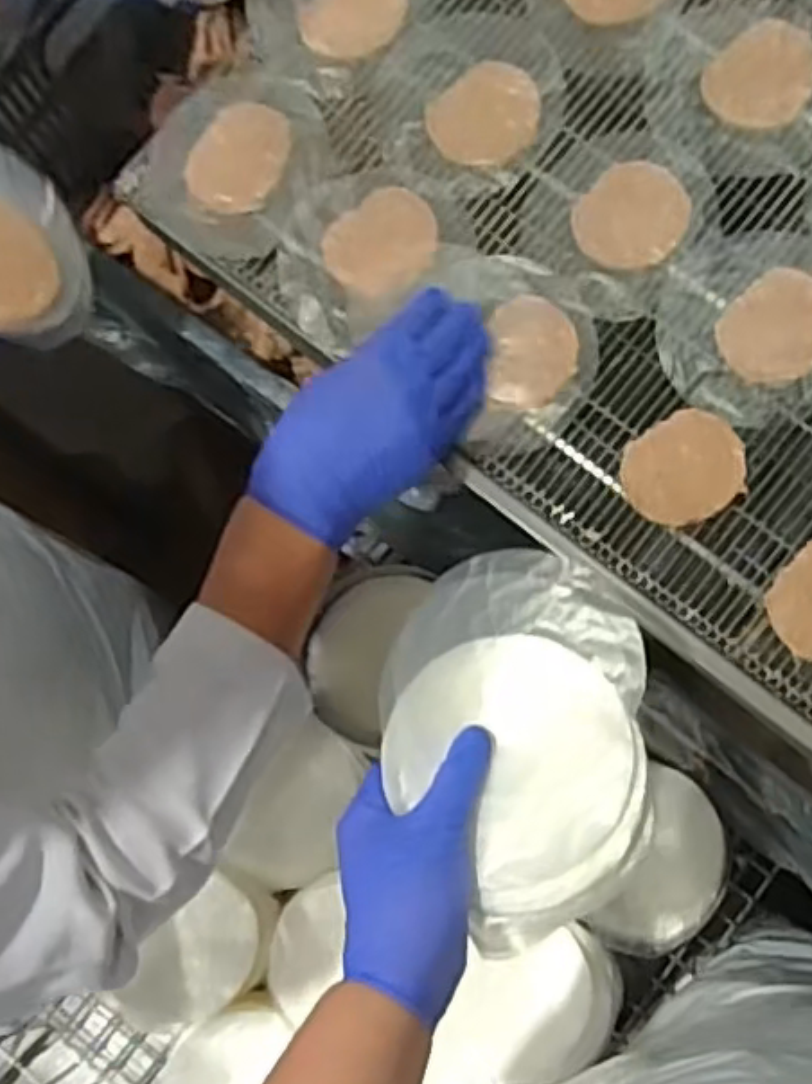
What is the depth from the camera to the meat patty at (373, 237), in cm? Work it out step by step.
Edge pixels: (320, 244), (439, 243)
Real size parallel to the image plane ~ 7.3 cm
Size in the image = sqrt((439 - 320)**2 + (244 - 243)**2) = 119 px
Focal length ~ 1000 px
Depth = focal length * real size / size in the image = 1000 * 7.3 / 119 = 61.3 cm
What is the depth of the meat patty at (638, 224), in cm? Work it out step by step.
Edge pixels: (568, 215), (693, 215)
Real size parallel to the image plane ~ 7.6 cm
Size in the image = 693 - 568 = 125 px
Depth = focal length * real size / size in the image = 1000 * 7.6 / 125 = 60.8 cm
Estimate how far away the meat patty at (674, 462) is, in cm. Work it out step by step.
Edge pixels: (618, 470), (747, 470)
Real size parallel to the image plane ~ 7.6 cm
Size in the image = 747 - 618 = 129 px
Depth = focal length * real size / size in the image = 1000 * 7.6 / 129 = 58.9 cm
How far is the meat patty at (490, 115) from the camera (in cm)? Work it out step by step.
Edge pixels: (424, 115), (541, 115)
Real size parallel to the image plane ~ 7.3 cm
Size in the image = 541 - 424 = 117 px
Depth = focal length * real size / size in the image = 1000 * 7.3 / 117 = 62.4 cm
